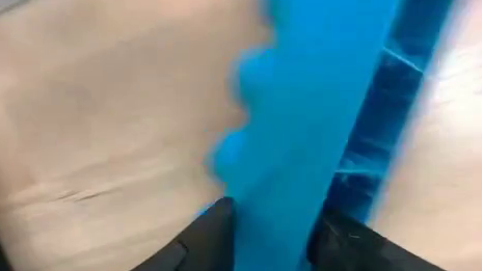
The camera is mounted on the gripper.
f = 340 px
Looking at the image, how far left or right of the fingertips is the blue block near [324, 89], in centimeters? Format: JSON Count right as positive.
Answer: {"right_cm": 1.1}
